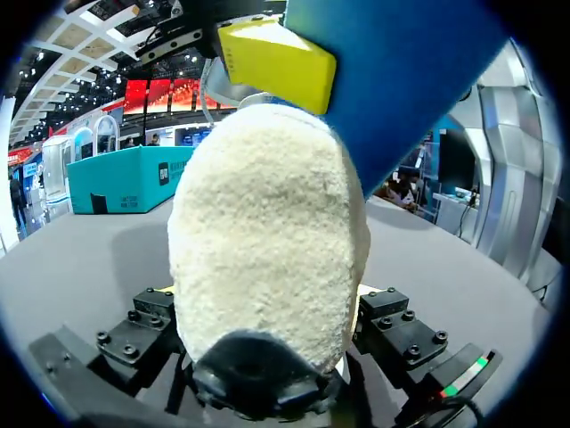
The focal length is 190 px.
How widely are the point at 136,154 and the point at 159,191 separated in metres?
0.120

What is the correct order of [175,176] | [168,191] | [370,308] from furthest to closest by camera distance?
[175,176] → [168,191] → [370,308]

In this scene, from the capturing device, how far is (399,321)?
6.0 centimetres

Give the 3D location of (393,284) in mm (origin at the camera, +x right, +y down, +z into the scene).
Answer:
(114, 72, 151)

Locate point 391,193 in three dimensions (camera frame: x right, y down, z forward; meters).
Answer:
(2.387, -0.388, 3.449)

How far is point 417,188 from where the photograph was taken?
8.484ft

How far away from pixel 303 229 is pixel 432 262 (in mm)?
239

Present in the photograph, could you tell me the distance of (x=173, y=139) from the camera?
420.2 cm

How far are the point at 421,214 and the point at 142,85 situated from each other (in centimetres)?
709.0

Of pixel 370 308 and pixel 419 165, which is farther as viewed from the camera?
pixel 419 165

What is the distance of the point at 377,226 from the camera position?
30.1 cm

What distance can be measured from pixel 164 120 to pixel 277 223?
5624 millimetres

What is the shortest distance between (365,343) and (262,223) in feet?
0.246

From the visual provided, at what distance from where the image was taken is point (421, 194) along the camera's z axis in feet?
7.785

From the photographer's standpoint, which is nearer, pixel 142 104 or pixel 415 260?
pixel 415 260

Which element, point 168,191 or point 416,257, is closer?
point 416,257

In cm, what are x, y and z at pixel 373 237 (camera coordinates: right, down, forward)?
(14.4, 3.8, 25.7)

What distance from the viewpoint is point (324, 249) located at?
0.165ft

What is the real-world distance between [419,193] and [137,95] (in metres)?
7.053

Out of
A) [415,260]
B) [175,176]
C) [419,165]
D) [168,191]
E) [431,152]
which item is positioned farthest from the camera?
[419,165]

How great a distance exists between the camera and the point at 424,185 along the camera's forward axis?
7.367 feet

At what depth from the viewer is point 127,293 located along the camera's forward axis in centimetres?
12.1

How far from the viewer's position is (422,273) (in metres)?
0.160
